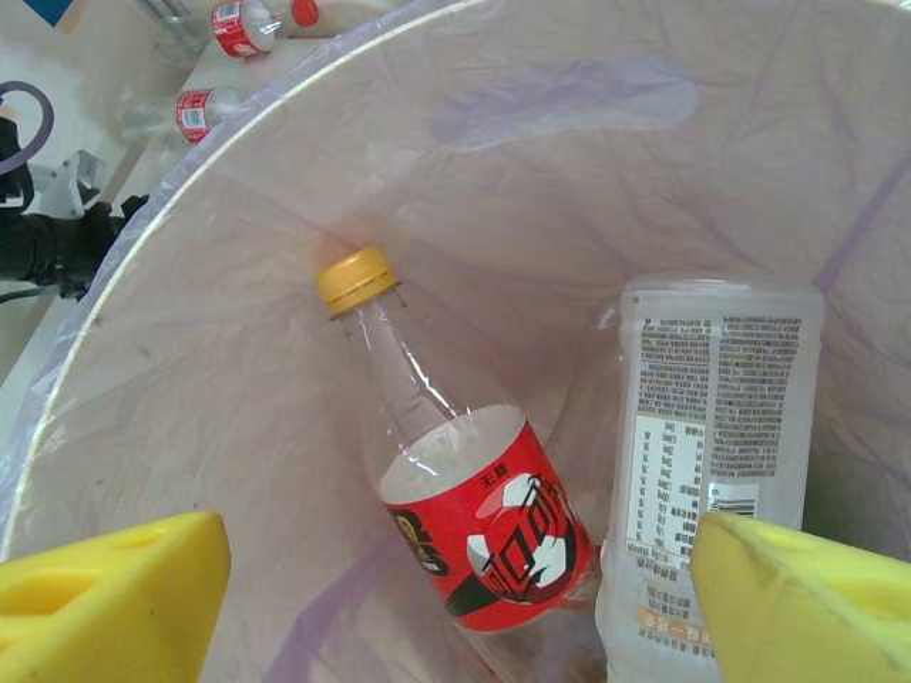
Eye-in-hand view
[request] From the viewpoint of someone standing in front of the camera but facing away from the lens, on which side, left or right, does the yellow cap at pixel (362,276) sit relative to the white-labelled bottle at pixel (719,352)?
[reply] left
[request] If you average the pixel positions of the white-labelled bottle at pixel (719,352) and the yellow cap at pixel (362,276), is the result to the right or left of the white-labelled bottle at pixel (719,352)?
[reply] left
